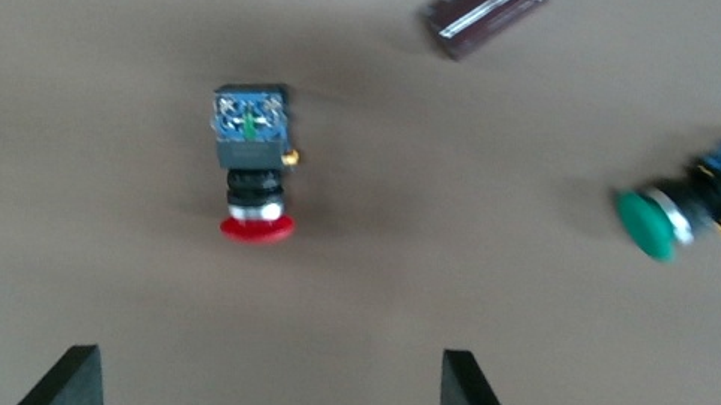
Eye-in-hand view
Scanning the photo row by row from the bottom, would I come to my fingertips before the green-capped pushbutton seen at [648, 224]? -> yes
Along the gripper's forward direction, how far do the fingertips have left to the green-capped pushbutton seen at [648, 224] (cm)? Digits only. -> 12.5
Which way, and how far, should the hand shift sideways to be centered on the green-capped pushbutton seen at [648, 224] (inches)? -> 7.1 to the right
